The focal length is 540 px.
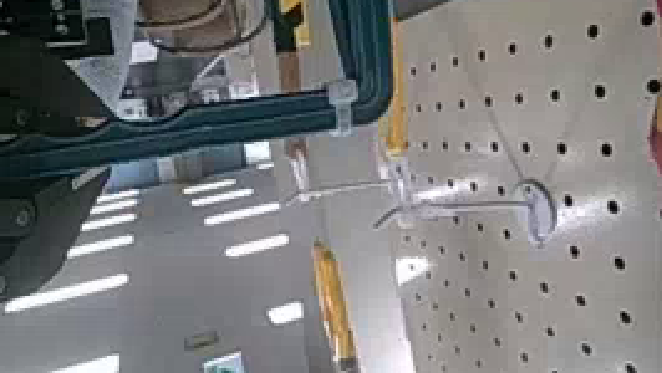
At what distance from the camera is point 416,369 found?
0.540m

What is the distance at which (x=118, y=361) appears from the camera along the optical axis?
339.7 centimetres

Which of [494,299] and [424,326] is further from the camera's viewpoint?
[424,326]

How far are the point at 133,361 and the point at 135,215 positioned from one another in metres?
1.434

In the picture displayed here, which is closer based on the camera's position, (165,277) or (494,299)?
(494,299)

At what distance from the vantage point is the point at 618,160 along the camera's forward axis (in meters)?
0.256

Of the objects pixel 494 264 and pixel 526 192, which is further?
pixel 494 264

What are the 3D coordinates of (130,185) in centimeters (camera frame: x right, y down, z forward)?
(-172.2, -1.4, 464.5)

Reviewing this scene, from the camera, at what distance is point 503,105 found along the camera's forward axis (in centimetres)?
32.5

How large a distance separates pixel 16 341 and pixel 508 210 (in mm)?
4004

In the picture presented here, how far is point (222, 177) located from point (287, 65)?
4437mm

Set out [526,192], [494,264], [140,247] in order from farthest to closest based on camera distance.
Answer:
[140,247], [494,264], [526,192]

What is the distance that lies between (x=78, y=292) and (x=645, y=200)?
418.2 centimetres

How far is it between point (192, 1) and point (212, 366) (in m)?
2.346

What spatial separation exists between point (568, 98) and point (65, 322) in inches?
157.84

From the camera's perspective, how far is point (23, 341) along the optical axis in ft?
11.654

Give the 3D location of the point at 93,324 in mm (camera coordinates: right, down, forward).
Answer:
(-1588, 922, 3640)

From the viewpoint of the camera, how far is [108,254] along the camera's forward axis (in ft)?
13.726

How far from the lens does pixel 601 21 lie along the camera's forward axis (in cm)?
24.7

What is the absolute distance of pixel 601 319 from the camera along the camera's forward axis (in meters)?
0.291

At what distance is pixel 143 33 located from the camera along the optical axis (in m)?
1.754

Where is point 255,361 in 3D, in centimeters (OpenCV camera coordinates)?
(-46.1, 106.5, 332.7)

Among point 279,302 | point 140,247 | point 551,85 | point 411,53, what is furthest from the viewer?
point 140,247
